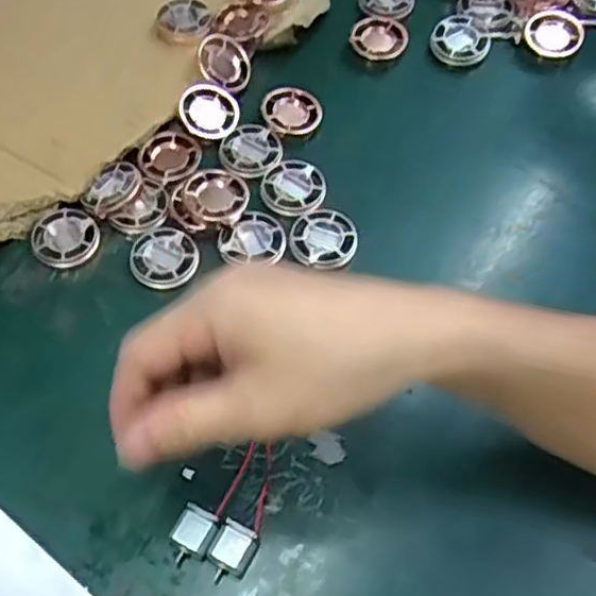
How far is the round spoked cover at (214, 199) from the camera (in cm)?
42.7
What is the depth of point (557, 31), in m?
0.496
